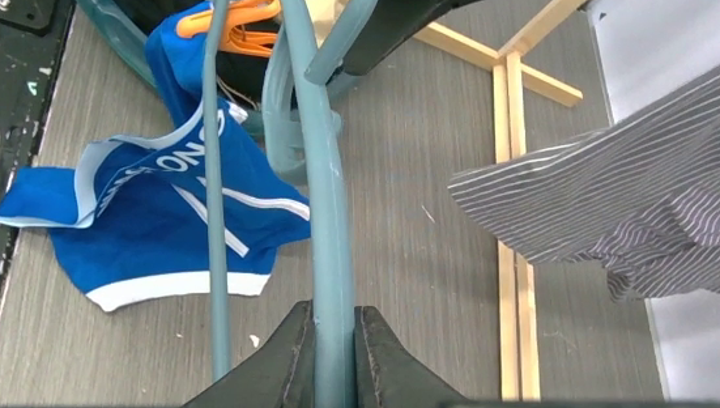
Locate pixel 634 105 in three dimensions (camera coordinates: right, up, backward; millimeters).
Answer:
(402, 143, -850)

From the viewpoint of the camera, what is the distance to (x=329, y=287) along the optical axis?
12.3 cm

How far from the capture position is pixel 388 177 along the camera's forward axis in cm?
61.2

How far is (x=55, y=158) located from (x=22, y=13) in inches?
5.31

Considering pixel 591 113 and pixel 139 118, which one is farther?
pixel 591 113

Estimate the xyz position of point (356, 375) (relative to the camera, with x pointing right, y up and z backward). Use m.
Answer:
(-0.001, -0.036, -0.114)

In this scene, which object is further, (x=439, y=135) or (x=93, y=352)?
(x=439, y=135)

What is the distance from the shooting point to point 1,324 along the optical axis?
389mm

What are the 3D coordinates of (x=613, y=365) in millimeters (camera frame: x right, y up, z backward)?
(298, -190, -655)

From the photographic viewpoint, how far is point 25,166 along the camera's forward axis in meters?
0.43

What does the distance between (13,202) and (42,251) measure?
42 mm

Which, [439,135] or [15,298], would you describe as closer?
[15,298]

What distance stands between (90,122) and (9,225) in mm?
112

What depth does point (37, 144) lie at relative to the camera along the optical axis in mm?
458

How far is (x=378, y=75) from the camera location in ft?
2.19

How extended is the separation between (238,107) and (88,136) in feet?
0.44

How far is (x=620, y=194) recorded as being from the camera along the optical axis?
0.40 m

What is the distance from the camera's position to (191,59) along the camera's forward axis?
1.003 ft

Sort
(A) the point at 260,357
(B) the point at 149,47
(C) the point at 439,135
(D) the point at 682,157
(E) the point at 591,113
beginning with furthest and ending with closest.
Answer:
(E) the point at 591,113, (C) the point at 439,135, (D) the point at 682,157, (B) the point at 149,47, (A) the point at 260,357

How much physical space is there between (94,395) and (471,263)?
39.1 centimetres

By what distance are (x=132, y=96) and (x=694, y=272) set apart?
52.2 centimetres

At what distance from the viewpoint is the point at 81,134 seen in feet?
1.56

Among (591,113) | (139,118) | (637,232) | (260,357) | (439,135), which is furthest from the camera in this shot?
(591,113)
